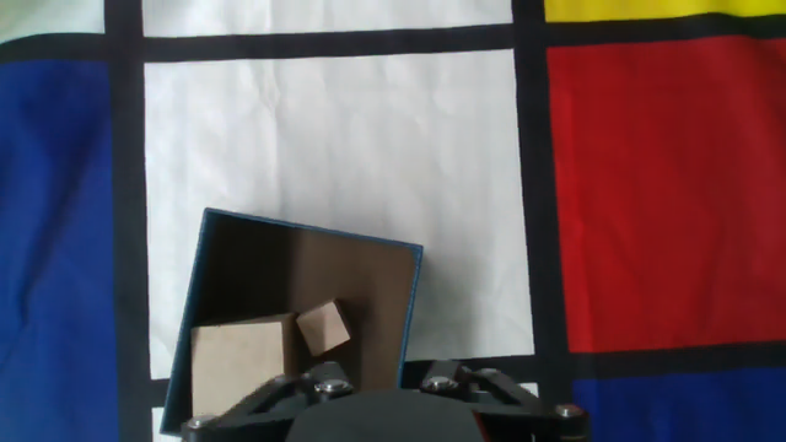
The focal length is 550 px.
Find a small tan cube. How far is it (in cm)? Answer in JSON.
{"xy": [321, 323], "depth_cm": 40.2}
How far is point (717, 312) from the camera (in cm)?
44.1
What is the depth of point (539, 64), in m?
0.450
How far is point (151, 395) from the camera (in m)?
0.423
